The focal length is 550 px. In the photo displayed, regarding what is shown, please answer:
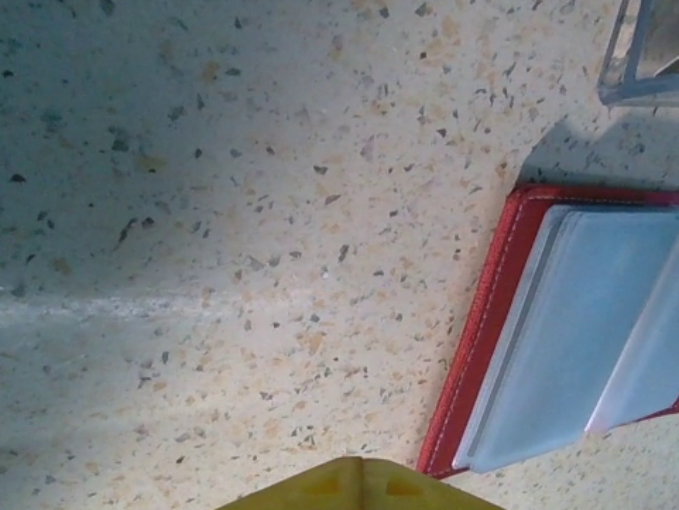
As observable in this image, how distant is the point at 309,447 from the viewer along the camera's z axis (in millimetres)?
154

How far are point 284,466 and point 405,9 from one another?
0.393 feet

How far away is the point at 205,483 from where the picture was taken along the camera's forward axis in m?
0.14

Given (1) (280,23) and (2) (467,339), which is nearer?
(1) (280,23)

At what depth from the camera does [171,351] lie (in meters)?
0.12

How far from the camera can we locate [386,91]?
0.12m

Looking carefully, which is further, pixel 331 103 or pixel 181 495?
pixel 181 495

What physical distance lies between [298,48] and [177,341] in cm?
6.5

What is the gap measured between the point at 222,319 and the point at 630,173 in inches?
5.09

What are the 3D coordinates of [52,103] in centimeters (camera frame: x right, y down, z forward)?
(-4.6, -2.4, 9.0)

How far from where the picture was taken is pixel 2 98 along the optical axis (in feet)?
0.28

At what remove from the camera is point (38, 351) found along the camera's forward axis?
0.11 m

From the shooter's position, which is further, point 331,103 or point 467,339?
point 467,339

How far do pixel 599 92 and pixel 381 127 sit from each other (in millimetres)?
67

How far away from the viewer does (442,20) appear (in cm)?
11.5

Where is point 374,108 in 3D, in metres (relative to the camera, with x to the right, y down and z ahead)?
(0.007, -0.031, 0.117)

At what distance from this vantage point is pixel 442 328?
0.16 m

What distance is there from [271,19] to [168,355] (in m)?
0.07

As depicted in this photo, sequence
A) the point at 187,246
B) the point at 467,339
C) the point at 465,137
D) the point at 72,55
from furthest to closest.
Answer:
the point at 467,339, the point at 465,137, the point at 187,246, the point at 72,55

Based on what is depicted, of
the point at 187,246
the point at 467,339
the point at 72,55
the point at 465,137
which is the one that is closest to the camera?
the point at 72,55

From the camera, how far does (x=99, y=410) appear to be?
0.385 feet

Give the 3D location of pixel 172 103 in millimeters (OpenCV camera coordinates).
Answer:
(-29, -26, 98)

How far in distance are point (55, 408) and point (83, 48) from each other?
0.233 feet
